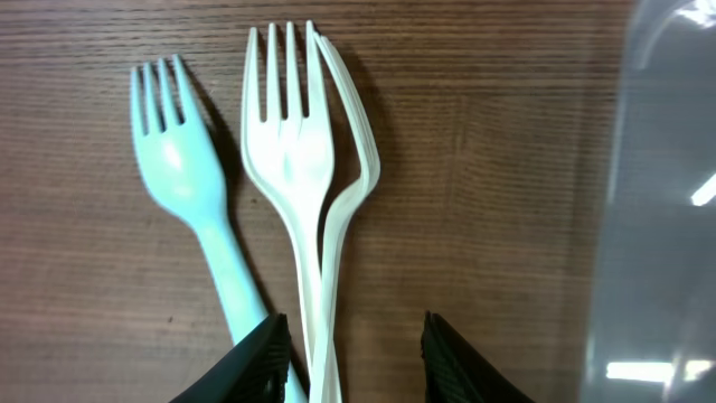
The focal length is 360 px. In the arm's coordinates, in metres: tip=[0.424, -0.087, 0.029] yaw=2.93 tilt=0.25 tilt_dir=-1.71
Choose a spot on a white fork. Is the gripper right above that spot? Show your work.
White fork: pixel (286, 144)
Where the gripper would land: (358, 270)
Offset right in the image ≈ -0.021 m
Offset up in the image ≈ 0.048 m
Image right, in the arm's axes = (cos(yaw), sin(yaw)) = (cos(2.93), sin(2.93)) = (-0.978, 0.210)
Image up, in the arm's axes = (-sin(yaw), cos(yaw)) = (-0.210, -0.978)
Move = offset right × image right + offset up × image up = -0.021 × (-0.978, 0.210) + 0.048 × (-0.210, -0.978) = (0.010, -0.051) m
Target = tip + move = (0.424, -0.087) + (0.010, -0.051) = (0.434, -0.138) m
Length of the move = √(0.010² + (-0.051)²) = 0.052 m
Lined up (within 0.02 m)? 0.052 ≥ 0.02, so no
